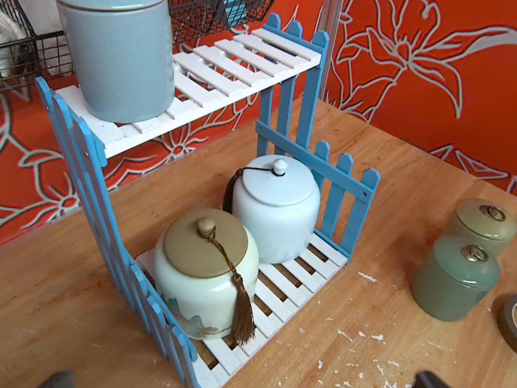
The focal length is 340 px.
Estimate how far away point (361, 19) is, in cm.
81.3
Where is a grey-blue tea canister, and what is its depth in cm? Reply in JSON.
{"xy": [110, 0], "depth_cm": 21.8}
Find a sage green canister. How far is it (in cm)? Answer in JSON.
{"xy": [459, 273], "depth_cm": 42.0}
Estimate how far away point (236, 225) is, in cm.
40.3
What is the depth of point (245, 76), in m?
0.347
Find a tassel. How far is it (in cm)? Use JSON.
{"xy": [244, 327], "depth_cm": 39.3}
